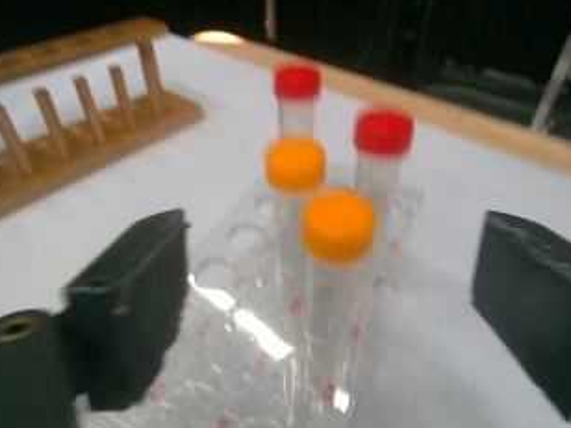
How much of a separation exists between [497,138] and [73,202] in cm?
40.2

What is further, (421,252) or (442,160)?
(442,160)

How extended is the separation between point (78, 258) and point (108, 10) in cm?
120.6

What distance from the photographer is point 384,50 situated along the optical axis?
153.5cm

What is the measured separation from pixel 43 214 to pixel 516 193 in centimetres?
36.1

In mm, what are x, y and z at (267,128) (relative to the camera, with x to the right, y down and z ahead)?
(-17, -83, 391)

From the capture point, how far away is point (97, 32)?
35.1 centimetres

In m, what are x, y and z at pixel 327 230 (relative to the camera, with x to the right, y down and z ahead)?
(0.011, 0.004, 0.108)

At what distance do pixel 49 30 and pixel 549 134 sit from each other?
1.780 m

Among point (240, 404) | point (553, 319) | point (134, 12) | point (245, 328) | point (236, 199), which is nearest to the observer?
point (553, 319)

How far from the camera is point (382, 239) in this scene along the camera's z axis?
0.171 meters

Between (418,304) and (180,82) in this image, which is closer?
(418,304)

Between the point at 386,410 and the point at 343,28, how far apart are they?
4.916ft

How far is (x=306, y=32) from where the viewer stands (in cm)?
150.8

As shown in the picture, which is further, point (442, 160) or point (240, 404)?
point (442, 160)

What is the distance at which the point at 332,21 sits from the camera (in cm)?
145.4

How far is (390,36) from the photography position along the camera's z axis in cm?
149.7

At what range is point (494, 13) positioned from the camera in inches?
72.79

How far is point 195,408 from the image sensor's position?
0.125m

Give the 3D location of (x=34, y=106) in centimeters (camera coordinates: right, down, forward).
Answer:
(-26.7, -11.4, 42.8)

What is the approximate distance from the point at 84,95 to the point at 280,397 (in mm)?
285

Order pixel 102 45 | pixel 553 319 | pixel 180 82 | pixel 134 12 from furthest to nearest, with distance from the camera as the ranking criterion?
pixel 134 12 → pixel 180 82 → pixel 102 45 → pixel 553 319

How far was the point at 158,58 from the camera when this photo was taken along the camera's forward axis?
533mm
